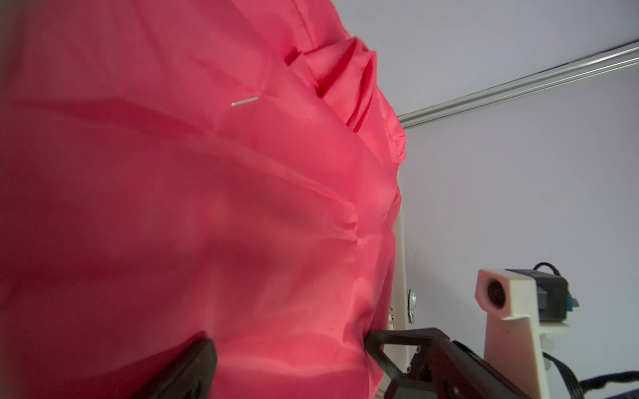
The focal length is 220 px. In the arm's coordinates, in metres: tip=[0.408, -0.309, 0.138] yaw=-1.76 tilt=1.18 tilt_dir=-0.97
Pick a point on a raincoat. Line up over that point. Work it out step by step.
Raincoat: pixel (208, 189)
Where the gripper would land: (262, 329)
Gap right in the image ≈ -0.038 m
Gap up in the image ≈ 0.057 m
Image right, in the arm's axes = (cos(yaw), sin(yaw)) = (cos(-1.76), sin(-1.76)) = (-0.188, -0.982)
Image up, in the arm's axes = (-sin(yaw), cos(yaw)) = (0.982, -0.188)
Move = gap right * image right + gap up * image up = -0.038 * (-0.188, -0.982) + 0.057 * (0.982, -0.188) = (0.063, 0.027) m
Target = tip + move = (0.408, -0.309) + (0.063, 0.027) = (0.471, -0.282) m
Distance to move = sqrt(0.063^2 + 0.027^2) = 0.069 m
Lined up already (within 0.02 m)? 0.069 >= 0.02, so no
